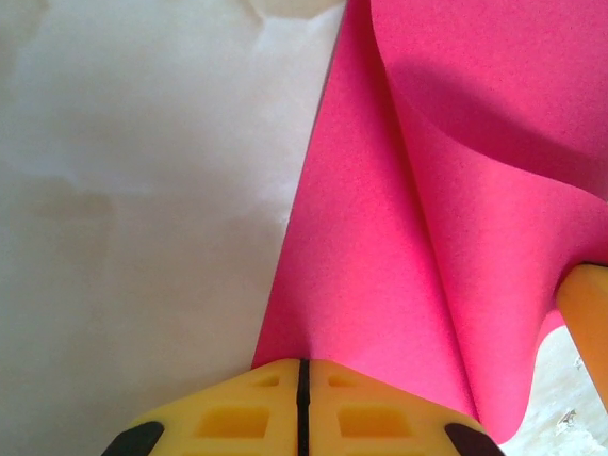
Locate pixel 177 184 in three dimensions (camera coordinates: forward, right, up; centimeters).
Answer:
(6.4, -1.9, 0.7)

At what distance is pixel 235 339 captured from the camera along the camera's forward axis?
3.22 inches

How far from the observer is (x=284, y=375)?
80 mm

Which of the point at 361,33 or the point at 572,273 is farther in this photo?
the point at 572,273

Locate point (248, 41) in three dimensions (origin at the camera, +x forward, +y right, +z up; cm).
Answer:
(6.0, -0.8, 2.7)

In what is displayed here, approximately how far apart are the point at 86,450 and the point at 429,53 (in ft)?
0.31

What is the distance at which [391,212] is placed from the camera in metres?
0.09

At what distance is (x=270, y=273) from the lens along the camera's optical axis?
0.259 ft

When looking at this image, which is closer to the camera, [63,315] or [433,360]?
[63,315]

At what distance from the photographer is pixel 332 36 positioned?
6.6cm

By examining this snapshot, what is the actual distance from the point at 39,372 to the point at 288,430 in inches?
1.60

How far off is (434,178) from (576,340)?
2.43 inches

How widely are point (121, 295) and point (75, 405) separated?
0.02m

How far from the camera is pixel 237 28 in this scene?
0.193 feet

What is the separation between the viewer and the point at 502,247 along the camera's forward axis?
0.274 feet

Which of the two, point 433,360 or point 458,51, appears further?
point 433,360

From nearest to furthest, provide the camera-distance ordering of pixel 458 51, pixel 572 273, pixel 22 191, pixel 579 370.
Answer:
pixel 22 191 → pixel 458 51 → pixel 572 273 → pixel 579 370

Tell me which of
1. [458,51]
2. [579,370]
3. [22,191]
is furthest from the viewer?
[579,370]

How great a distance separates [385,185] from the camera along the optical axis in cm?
8.1

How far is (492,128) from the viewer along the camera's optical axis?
0.09 meters

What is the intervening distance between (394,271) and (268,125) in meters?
0.04

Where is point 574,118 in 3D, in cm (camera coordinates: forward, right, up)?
(10.0, 6.5, 2.6)
